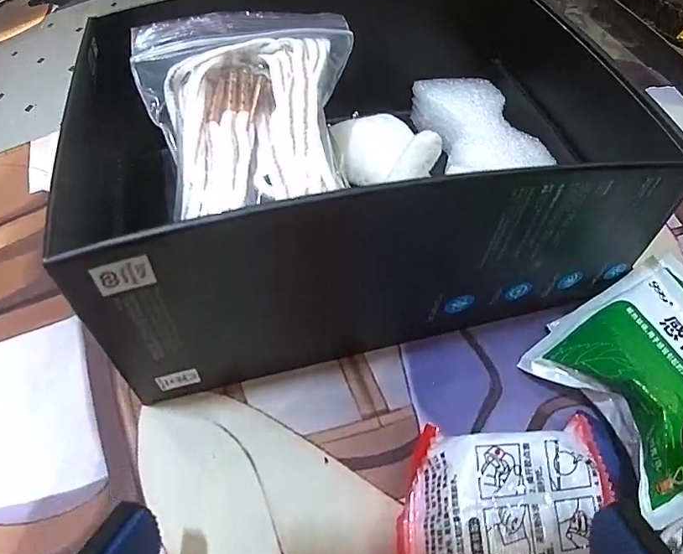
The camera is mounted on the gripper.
Query: Let me know the depth of pixel column 37, row 295. Answer in mm. Leave out the unit.
Result: 173
Query: What's the straight distance from pixel column 37, row 295 over to pixel column 334, row 240 in mm? Leave out the unit.
Result: 129
Query: Depth-wise, which is further back, pixel column 72, row 546 or pixel column 599, row 326?
Result: pixel column 599, row 326
Query: Which has the lower depth value, pixel column 532, row 407 or pixel column 334, row 240?
Result: pixel column 334, row 240
Query: Say the depth of pixel column 648, row 318. Answer in mm. Leave out the unit.
Result: 153
